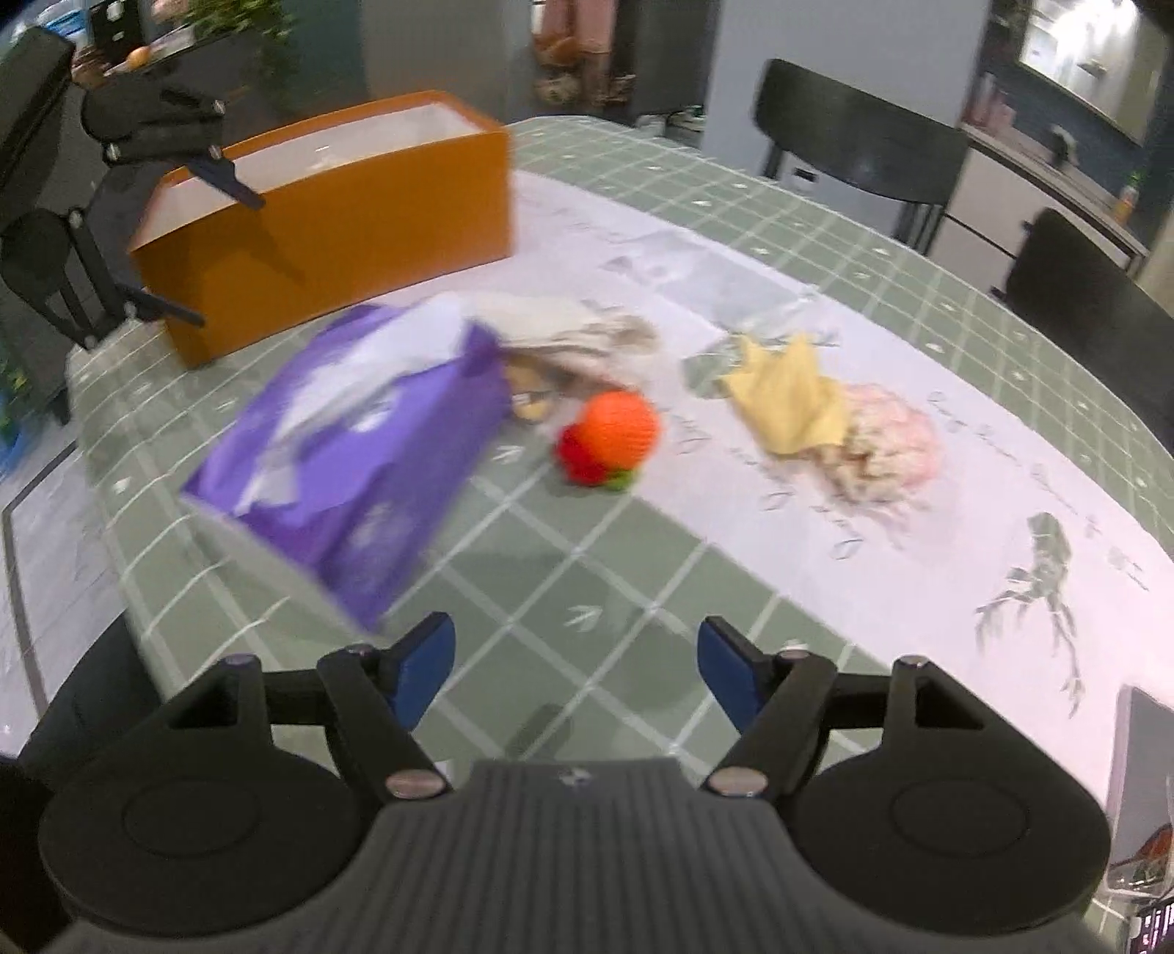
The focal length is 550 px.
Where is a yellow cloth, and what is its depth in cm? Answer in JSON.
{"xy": [792, 409], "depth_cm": 30.6}
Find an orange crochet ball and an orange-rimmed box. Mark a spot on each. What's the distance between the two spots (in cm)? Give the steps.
Orange crochet ball: pixel (617, 432), depth ≈ 27.3 cm
Orange-rimmed box: pixel (385, 194), depth ≈ 33.3 cm
Difference in the image plane ≈ 24.3 cm
Depth difference = 33.3 - 27.3 = 6.0 cm
Distance = √(difference in the image plane² + depth difference²) = √(24.3² + 6.0²) = 25.0 cm
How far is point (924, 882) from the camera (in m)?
0.04
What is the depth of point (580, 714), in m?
0.23
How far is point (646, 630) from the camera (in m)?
0.25
